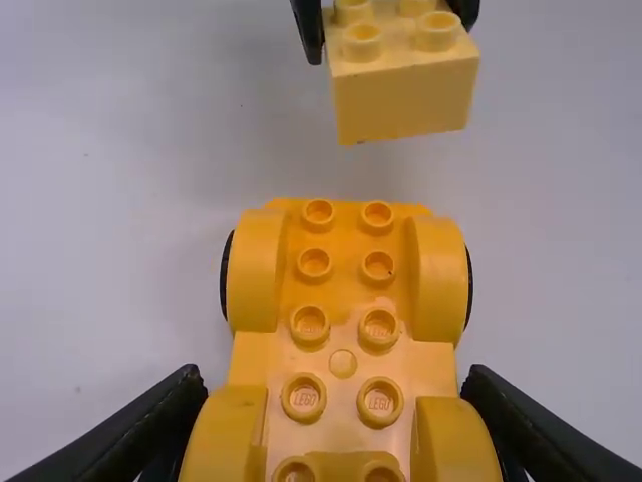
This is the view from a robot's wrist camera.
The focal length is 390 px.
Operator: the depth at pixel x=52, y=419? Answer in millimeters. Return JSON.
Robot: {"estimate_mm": 100}
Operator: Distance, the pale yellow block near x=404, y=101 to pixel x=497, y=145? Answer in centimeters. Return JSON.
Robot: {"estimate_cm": 8.7}
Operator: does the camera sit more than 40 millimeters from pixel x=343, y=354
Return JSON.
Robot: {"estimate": true}
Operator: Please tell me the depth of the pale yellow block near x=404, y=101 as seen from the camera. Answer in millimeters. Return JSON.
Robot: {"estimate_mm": 87}
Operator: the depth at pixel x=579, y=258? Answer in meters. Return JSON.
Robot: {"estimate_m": 0.128}
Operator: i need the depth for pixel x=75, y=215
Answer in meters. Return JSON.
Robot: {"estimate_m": 0.135}
